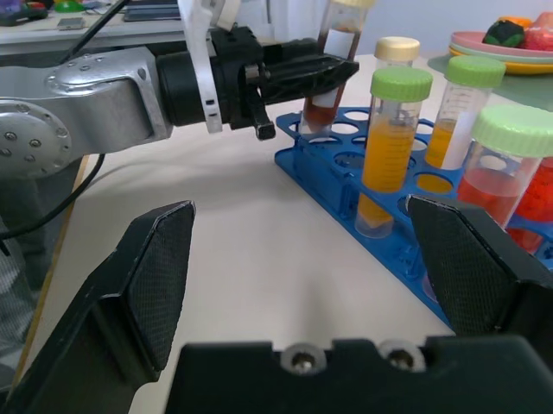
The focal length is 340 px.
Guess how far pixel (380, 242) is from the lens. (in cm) 24.0
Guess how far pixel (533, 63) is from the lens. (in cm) 53.7
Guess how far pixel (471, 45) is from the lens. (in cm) 57.9
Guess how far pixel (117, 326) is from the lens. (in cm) 6.2
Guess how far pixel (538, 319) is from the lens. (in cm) 6.0
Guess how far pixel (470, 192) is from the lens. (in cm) 16.9
